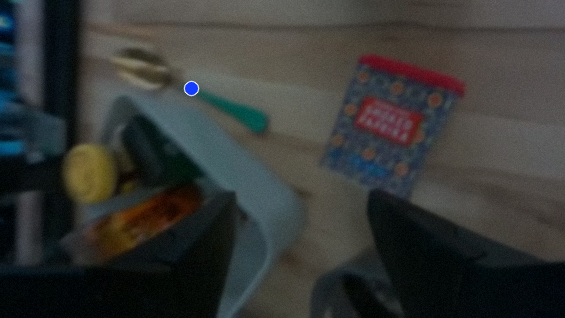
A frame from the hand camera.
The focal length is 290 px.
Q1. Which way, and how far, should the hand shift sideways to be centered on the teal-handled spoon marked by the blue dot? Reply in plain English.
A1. 10.8 cm to the left.

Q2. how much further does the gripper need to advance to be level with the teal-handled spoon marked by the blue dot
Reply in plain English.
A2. Something like 22.1 cm.

